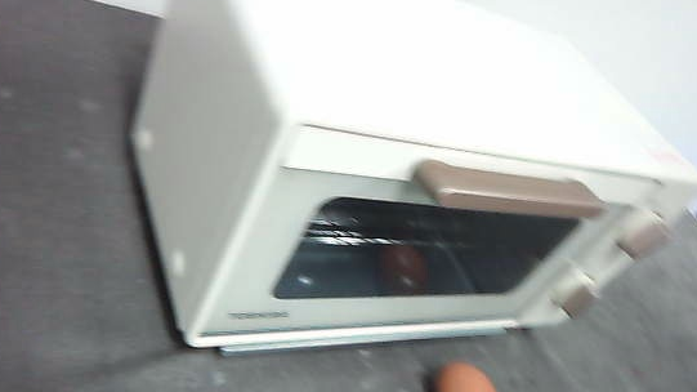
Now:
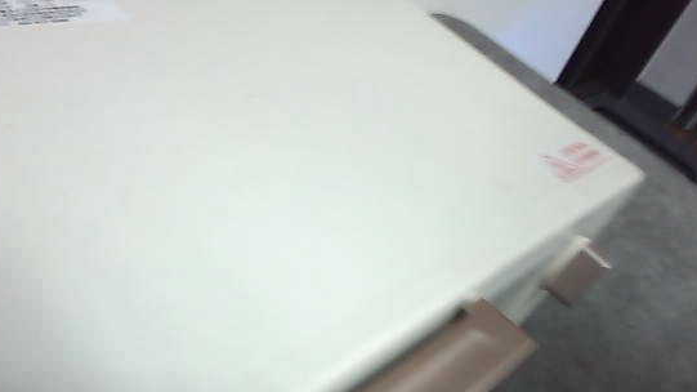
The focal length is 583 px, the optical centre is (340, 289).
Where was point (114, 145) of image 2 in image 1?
[416, 39]
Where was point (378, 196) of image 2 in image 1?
[539, 111]
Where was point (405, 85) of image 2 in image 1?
[566, 83]
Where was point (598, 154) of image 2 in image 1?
[681, 160]
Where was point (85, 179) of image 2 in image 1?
[404, 45]
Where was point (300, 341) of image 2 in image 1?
[491, 132]
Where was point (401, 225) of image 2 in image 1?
[548, 125]
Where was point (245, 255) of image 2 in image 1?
[470, 97]
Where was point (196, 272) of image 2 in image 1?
[448, 92]
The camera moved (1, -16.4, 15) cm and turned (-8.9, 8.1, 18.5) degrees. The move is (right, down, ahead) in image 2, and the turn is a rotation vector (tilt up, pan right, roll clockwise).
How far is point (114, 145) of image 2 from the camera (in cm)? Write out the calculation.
Match in image 1: (416, 39)
Lens distortion: small
Without the rotation = (416, 39) rotated by (8.9, -8.1, -18.5) degrees = (232, -75)
Shift in y = -75 - 145 = -220 px
Pixels from centre = -75 - 289 = -364 px
Depth = (focal length · move down - pixels from centre · move ahead) / shift = (583 · (-16.4) - (-364) · 15) / (-220) = (-9561.2 - (-5460)) / (-220) = -4101.2 / (-220) = 18.6 cm
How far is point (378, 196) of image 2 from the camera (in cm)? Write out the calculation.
Match in image 1: (539, 111)
Lens distortion: small
Without the rotation = (539, 111) rotated by (8.9, -8.1, -18.5) degrees = (379, -29)
Shift in y = -29 - 196 = -225 px
Pixels from centre = -29 - 289 = -318 px
Depth = (focal length · move down - pixels from centre · move ahead) / shift = (583 · (-16.4) - (-318) · 15) / (-225) = (-9561.2 - (-4770)) / (-225) = -4791.2 / (-225) = 21.3 cm
